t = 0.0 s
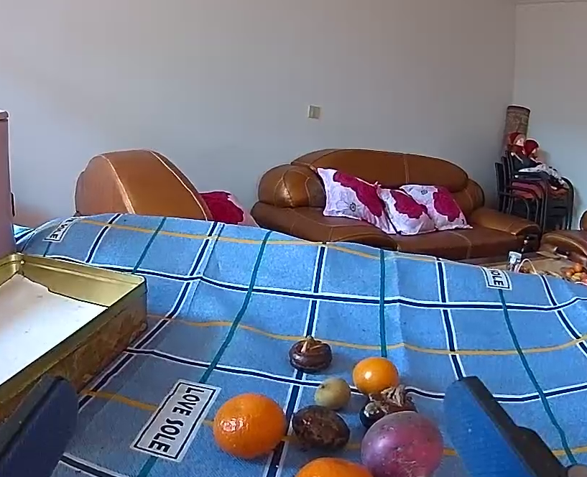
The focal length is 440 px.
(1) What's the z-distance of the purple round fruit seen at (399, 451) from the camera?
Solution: I'd estimate 0.24 m.
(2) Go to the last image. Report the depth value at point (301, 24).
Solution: 2.88 m or so.
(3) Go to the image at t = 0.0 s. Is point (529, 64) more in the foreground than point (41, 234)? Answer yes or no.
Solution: No.
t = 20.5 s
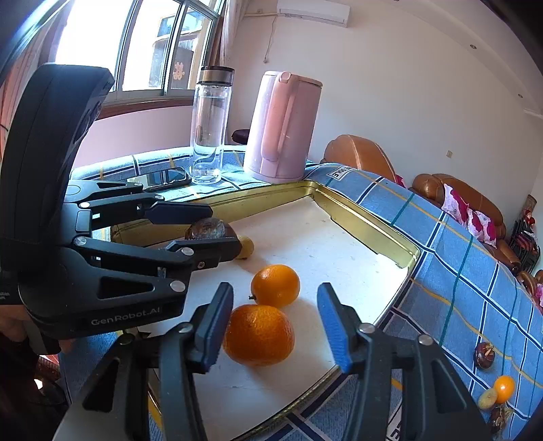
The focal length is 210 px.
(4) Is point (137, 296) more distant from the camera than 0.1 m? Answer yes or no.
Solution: No.
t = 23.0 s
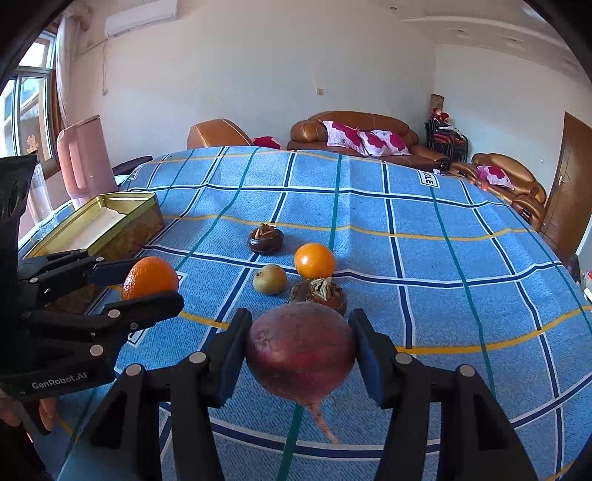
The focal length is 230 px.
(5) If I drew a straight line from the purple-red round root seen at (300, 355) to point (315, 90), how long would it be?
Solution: Around 3.01 m.
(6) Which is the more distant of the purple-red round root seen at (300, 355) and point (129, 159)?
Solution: The farther one is point (129, 159).
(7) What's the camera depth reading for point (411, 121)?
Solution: About 3.02 m.
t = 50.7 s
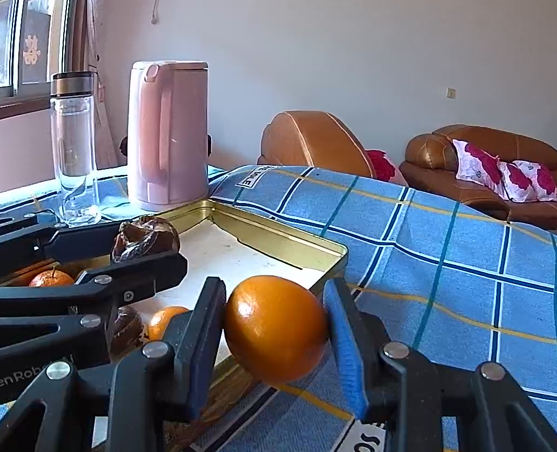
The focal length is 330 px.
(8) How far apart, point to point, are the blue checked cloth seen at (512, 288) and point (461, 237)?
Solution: Approximately 0.09 m.
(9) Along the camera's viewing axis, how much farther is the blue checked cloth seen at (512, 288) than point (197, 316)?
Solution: The blue checked cloth seen at (512, 288) is farther by 0.21 m.
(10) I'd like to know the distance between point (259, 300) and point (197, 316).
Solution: They're about 0.02 m apart.
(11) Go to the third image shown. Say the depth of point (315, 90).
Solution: Depth: 2.26 m.
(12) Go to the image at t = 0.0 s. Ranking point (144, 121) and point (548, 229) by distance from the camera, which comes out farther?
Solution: Point (548, 229), it's more distant.
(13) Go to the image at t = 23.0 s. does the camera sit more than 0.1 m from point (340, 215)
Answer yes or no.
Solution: Yes.
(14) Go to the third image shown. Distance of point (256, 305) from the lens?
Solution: 0.19 m or so.
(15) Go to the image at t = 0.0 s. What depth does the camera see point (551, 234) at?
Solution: Point (551, 234) sits about 3.11 m away.
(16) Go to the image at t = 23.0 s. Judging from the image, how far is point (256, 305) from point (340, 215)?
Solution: The distance is about 0.17 m.
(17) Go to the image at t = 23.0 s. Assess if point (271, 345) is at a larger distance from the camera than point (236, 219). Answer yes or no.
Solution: No.
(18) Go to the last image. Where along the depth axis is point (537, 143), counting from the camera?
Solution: Somewhere near 2.43 m.
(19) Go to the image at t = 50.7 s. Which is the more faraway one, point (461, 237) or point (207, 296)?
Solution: Point (461, 237) is farther.
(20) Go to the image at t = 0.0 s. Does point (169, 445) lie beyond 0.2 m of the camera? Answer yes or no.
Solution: Yes.
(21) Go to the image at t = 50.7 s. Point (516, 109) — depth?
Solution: It's 2.53 m away.
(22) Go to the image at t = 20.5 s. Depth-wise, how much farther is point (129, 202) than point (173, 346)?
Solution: Point (129, 202) is farther by 0.06 m.
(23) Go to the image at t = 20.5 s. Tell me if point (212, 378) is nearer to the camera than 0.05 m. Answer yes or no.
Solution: No.
